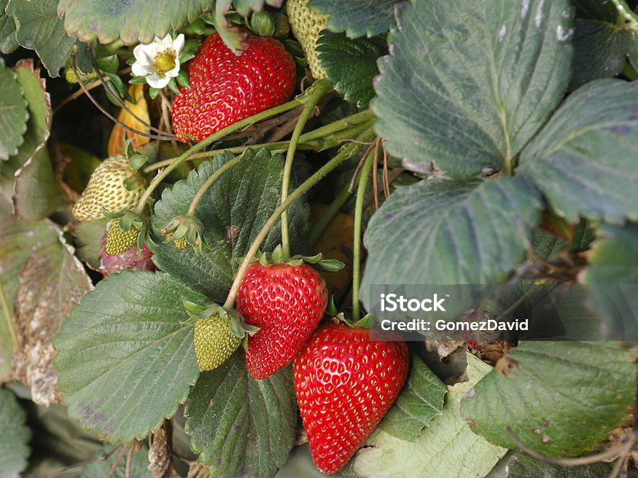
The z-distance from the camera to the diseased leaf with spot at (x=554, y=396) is 0.301 m.
